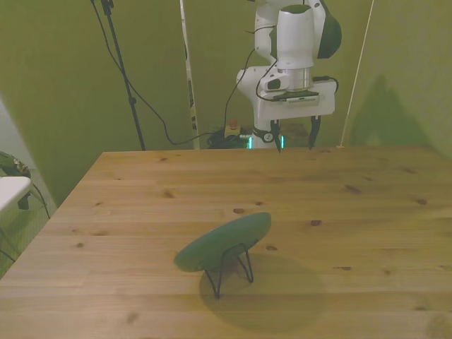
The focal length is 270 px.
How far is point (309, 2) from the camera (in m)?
0.74
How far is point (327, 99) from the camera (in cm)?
68.4
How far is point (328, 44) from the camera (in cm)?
67.4
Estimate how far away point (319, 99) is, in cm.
68.7
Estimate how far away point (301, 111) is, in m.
0.70
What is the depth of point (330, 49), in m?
0.68
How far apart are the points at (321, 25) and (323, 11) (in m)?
0.07
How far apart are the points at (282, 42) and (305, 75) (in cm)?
9.3
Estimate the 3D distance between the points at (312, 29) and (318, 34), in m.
0.08
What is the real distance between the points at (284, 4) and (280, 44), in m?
0.27
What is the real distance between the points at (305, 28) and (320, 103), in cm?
18.2
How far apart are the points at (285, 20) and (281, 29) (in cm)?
1.9
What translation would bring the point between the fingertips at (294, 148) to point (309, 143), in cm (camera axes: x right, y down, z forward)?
3.9, -1.3, -0.8
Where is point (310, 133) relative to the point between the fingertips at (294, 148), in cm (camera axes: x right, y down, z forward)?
3.5, -4.0, -2.7
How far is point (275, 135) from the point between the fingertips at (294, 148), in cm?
7.4
